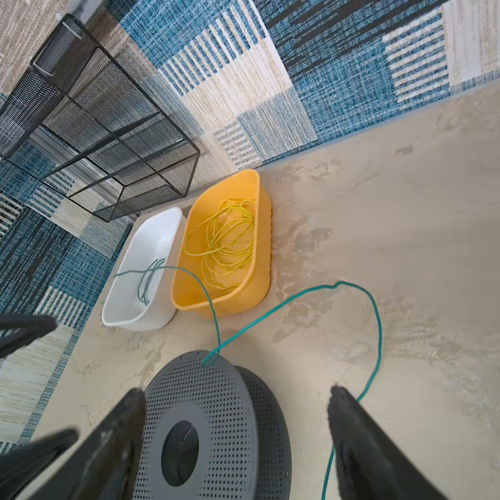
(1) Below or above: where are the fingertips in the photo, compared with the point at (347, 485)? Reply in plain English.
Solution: In the photo, the fingertips are above the point at (347, 485).
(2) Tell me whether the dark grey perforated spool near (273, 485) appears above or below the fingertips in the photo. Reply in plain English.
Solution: The dark grey perforated spool near (273, 485) appears below the fingertips in the photo.
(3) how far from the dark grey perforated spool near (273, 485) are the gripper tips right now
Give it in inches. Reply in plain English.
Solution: From the fingertips, the distance to the dark grey perforated spool near (273, 485) comes to 10.4 inches.
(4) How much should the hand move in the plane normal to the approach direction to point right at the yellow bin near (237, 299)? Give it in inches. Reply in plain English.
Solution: The alignment correction needed for the yellow bin near (237, 299) in the end effector's frame is 0.2 inches to the right and 5.7 inches down.
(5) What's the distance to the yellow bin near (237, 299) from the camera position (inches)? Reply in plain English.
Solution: The distance from the camera to the yellow bin near (237, 299) is 15.2 inches.
